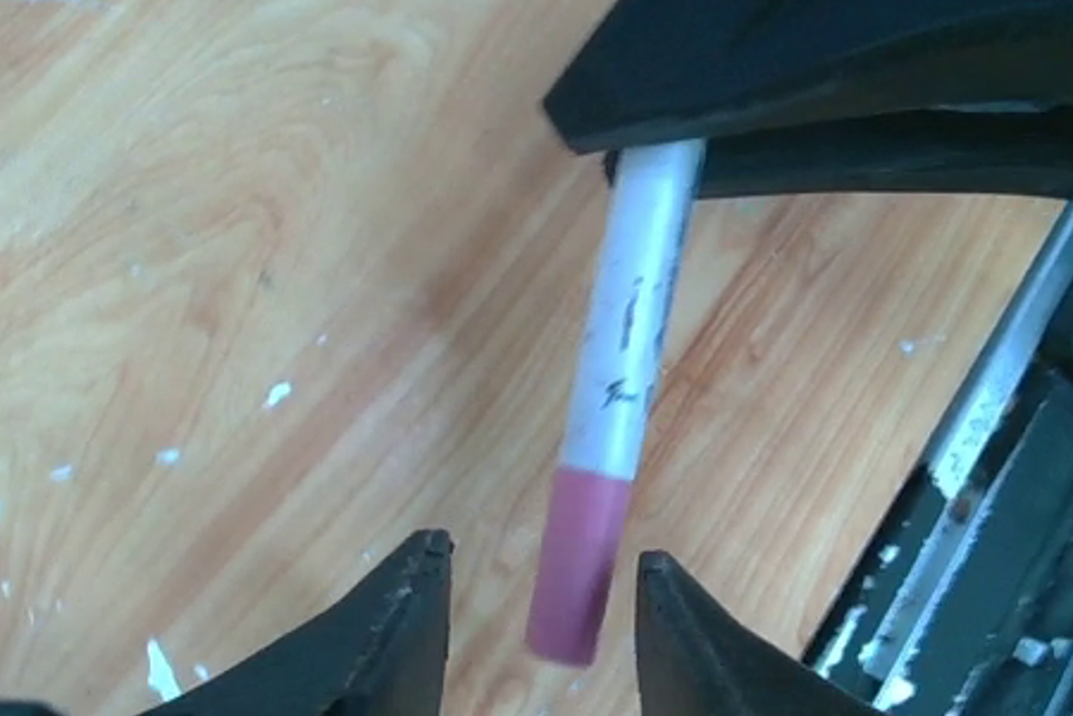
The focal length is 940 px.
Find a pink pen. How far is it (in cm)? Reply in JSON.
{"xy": [659, 177], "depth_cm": 14.5}
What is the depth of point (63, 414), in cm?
19.2
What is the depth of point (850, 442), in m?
0.243
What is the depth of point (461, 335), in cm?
21.8
